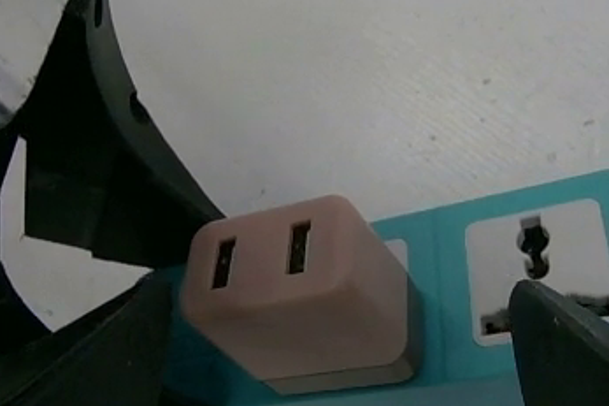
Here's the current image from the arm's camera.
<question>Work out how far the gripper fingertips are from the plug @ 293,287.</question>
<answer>17 mm</answer>
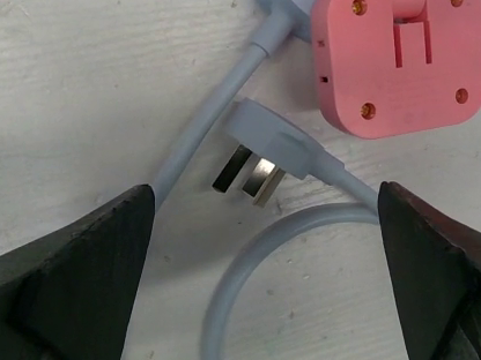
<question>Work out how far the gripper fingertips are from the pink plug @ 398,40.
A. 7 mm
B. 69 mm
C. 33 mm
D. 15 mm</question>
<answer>B. 69 mm</answer>
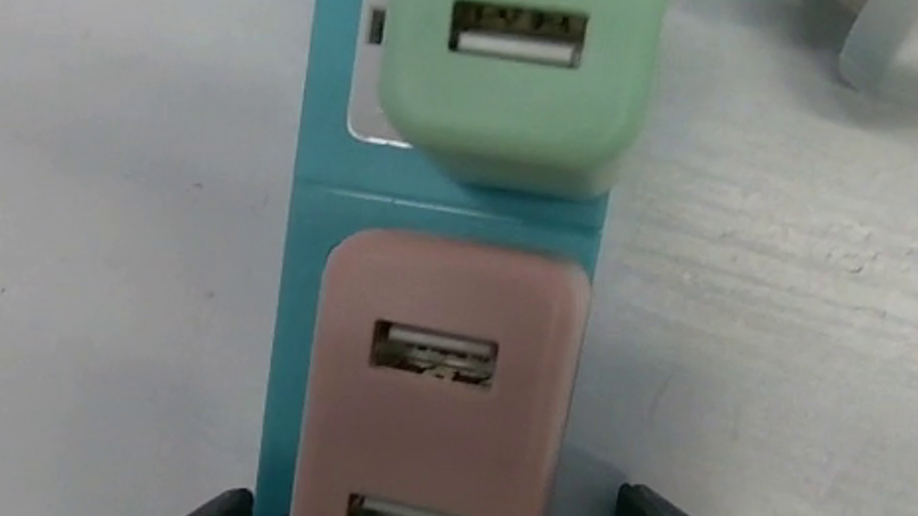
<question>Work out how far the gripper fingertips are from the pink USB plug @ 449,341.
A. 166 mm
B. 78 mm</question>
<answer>B. 78 mm</answer>
